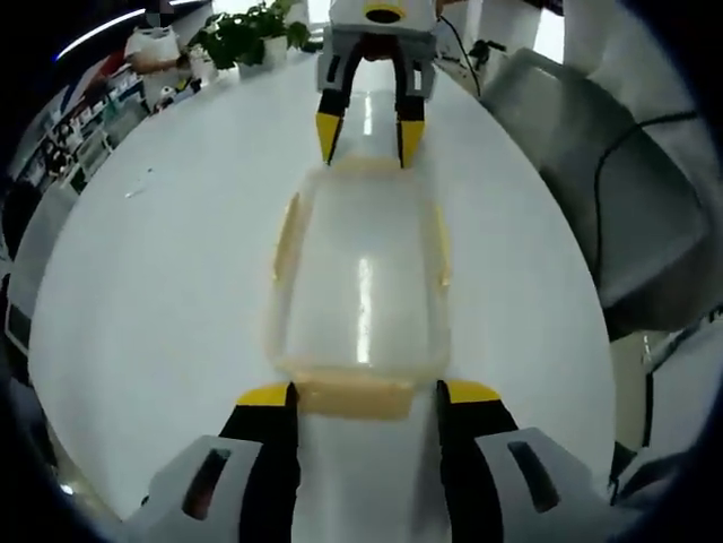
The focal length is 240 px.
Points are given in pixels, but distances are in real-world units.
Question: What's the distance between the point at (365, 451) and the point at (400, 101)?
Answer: 0.26 m

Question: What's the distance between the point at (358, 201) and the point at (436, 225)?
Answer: 0.07 m

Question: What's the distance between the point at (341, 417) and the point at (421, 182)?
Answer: 0.20 m

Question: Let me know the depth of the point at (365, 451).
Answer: 0.11 m

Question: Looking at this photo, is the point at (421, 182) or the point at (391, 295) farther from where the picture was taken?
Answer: The point at (421, 182)

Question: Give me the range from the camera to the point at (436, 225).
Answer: 0.18 m

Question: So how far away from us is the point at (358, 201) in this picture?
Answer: 0.19 m

